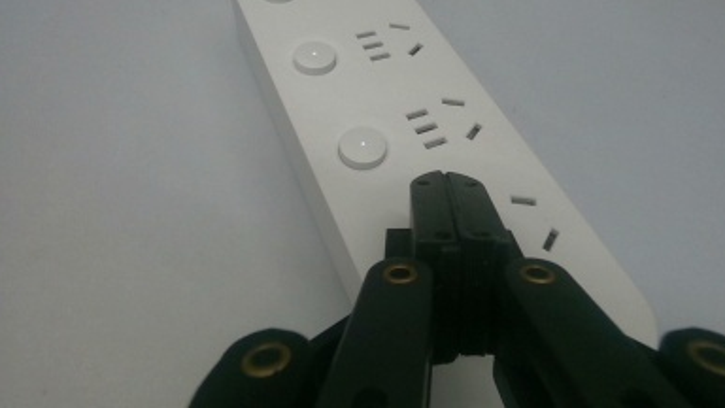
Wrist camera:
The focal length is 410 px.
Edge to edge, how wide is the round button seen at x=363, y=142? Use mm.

around 15 millimetres

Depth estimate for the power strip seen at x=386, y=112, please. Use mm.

around 141 millimetres

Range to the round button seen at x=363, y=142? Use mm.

around 131 millimetres

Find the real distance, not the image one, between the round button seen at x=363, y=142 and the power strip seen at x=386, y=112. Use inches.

around 0.7 inches

